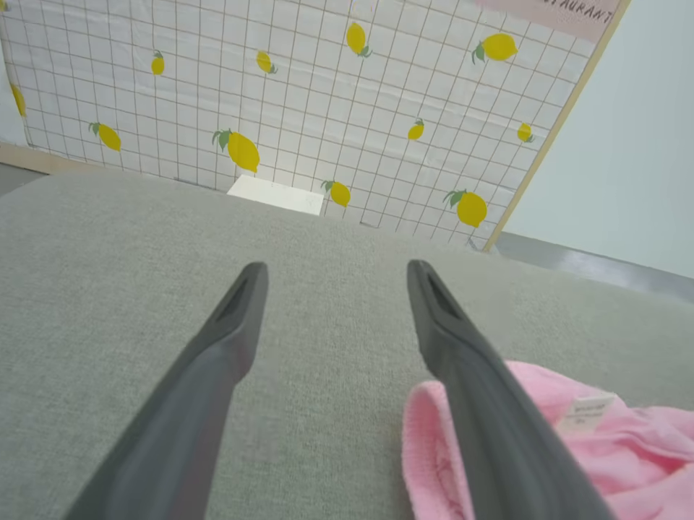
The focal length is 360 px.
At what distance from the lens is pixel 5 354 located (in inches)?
7.11

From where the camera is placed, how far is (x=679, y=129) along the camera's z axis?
3.095ft

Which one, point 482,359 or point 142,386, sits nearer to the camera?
point 482,359

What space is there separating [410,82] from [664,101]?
700mm

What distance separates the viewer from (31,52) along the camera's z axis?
69.3cm

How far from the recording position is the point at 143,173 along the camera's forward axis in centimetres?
86.6

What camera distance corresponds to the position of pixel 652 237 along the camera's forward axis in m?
1.142

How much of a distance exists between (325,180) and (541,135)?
0.496m

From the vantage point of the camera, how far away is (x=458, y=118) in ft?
2.542

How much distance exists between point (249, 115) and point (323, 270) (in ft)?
2.021

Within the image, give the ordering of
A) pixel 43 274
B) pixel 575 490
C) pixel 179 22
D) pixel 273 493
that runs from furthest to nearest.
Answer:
pixel 179 22, pixel 43 274, pixel 273 493, pixel 575 490

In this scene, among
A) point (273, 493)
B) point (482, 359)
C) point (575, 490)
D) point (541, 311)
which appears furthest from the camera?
point (541, 311)

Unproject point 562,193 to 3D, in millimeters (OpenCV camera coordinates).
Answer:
(627, -198, 1061)

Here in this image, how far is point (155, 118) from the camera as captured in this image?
78.4cm

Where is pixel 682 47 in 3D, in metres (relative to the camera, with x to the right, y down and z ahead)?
(0.801, -0.508, 0.830)

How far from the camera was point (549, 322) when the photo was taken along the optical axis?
328 mm

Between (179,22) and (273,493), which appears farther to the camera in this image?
(179,22)

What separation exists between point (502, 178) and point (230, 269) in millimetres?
765

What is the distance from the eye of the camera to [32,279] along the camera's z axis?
0.226m

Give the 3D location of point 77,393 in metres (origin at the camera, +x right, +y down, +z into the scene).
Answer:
(-0.142, 0.071, 0.175)

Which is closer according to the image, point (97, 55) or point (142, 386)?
point (142, 386)

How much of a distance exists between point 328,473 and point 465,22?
785mm

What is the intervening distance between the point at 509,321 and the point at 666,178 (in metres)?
1.086
